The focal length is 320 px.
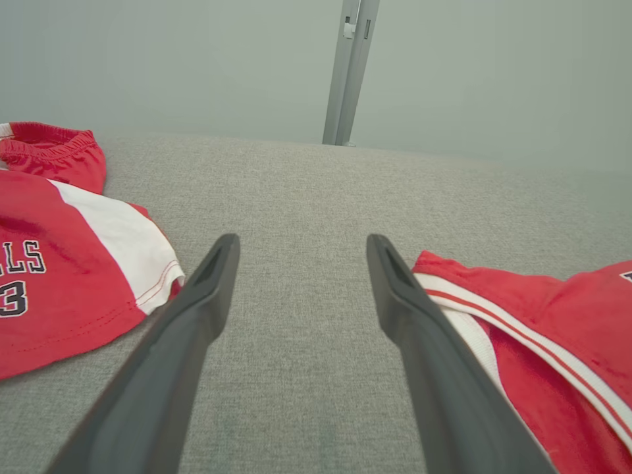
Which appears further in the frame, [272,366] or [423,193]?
[423,193]

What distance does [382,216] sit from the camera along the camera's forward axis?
0.296m

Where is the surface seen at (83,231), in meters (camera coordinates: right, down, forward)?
(-0.159, -0.004, 0.206)

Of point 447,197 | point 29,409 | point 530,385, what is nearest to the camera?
point 29,409

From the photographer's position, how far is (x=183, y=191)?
285mm

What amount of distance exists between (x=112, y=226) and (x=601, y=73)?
1.035 meters

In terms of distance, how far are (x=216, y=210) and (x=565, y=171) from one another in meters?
0.515

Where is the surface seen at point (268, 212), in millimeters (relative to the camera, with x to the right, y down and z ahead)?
(-41, -21, 276)

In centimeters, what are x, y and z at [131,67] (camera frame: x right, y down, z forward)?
(-37.8, -34.8, 61.1)

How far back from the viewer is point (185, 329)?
6.9 cm

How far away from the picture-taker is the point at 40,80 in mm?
600

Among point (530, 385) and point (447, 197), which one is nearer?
point (530, 385)

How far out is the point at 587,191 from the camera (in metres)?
0.426

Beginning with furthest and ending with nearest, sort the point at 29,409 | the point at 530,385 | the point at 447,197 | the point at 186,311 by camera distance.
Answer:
the point at 447,197 → the point at 530,385 → the point at 29,409 → the point at 186,311

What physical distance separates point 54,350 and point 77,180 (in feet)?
0.570

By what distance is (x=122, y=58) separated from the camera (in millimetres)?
599

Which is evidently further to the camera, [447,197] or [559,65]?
[559,65]

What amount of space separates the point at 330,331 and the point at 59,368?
14.9 cm

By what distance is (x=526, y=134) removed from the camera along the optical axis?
82.8 cm

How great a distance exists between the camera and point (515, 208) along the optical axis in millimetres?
345

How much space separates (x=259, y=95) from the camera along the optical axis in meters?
0.680

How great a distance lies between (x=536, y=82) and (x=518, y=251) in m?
0.677

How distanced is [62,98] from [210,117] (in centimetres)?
31.8
